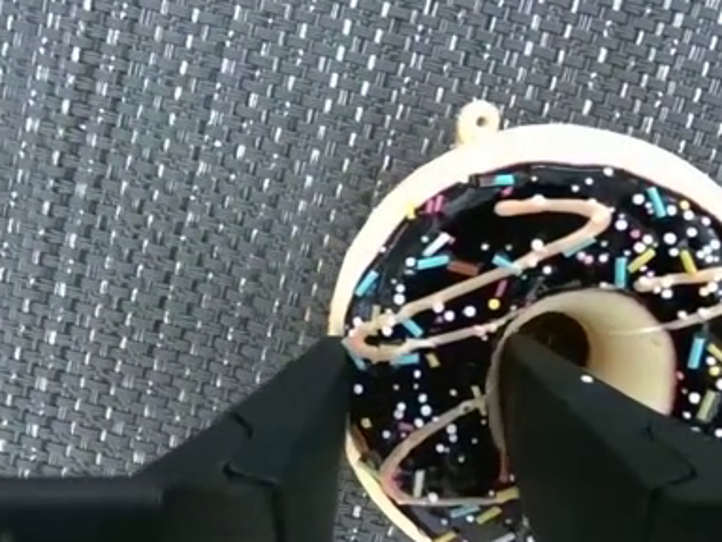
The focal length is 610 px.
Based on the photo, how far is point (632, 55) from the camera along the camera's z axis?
0.118 metres

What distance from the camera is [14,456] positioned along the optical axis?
13.2 cm

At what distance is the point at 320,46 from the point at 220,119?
0.024m

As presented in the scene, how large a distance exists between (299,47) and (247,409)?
0.244 feet

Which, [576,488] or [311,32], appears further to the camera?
[311,32]

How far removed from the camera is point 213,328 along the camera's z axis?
127 mm

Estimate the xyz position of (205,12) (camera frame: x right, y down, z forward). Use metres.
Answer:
(-0.030, -0.051, 0.118)

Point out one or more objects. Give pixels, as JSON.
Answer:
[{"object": "brown donut", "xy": [585, 350]}, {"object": "ring wall", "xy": [425, 386]}]

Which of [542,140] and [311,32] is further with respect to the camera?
[311,32]

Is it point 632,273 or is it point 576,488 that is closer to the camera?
point 576,488

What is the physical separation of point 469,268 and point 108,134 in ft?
0.252

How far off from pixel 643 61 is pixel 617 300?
0.051 m

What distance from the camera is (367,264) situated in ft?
0.333

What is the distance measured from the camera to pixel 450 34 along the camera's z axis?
0.118 meters

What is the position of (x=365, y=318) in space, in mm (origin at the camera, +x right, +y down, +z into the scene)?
(1, 8, 101)

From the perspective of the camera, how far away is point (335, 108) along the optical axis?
0.121 metres

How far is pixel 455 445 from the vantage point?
4.00 inches

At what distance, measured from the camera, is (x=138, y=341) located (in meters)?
0.128
